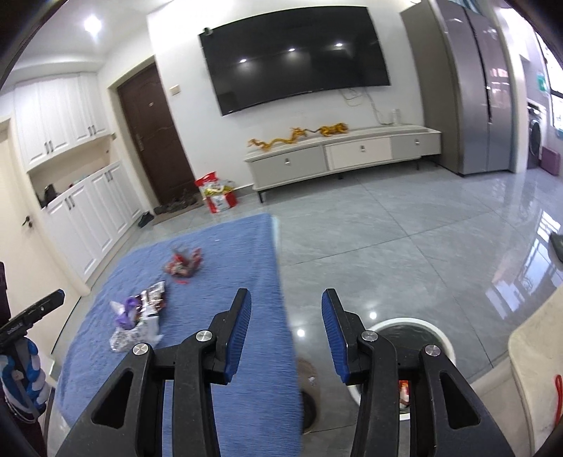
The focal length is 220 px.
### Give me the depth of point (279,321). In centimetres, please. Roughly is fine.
29 centimetres

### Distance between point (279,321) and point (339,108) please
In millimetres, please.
1947 millimetres

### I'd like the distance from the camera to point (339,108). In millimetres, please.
1654 millimetres

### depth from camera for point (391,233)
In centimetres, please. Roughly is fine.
111 centimetres

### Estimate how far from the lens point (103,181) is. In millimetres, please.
1815 millimetres

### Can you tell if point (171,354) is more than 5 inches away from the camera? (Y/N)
N

